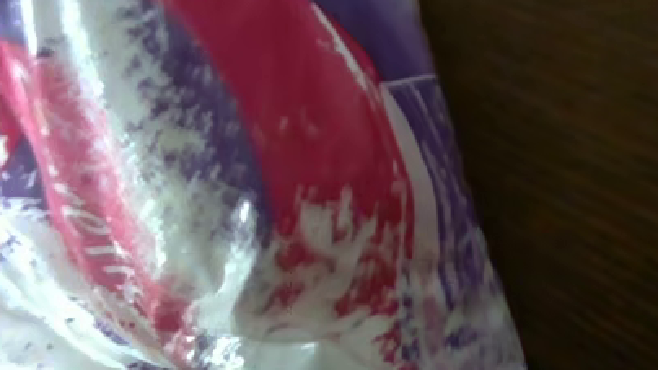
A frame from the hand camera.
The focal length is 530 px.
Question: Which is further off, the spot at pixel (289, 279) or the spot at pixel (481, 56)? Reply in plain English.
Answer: Of the spot at pixel (289, 279) and the spot at pixel (481, 56), the one sitting further away is the spot at pixel (481, 56).

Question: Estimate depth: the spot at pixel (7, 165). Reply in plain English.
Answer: The estimated depth of the spot at pixel (7, 165) from the camera is 83 mm.

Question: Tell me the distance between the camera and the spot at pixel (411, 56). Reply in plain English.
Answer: The distance from the camera to the spot at pixel (411, 56) is 74 mm.

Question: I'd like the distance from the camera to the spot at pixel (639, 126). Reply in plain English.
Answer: The spot at pixel (639, 126) sits 77 mm from the camera.

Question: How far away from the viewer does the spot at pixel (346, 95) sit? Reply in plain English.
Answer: The distance from the camera to the spot at pixel (346, 95) is 66 mm.

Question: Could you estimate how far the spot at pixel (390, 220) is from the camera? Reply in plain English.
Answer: Seen from the camera, the spot at pixel (390, 220) lies at a depth of 67 mm.

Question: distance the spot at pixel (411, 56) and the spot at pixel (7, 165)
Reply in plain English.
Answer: The spot at pixel (411, 56) and the spot at pixel (7, 165) sit about 63 mm from each other.

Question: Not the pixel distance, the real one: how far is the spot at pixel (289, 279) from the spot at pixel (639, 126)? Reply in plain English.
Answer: Measured in 3D, the distance from the spot at pixel (289, 279) to the spot at pixel (639, 126) is 57 mm.

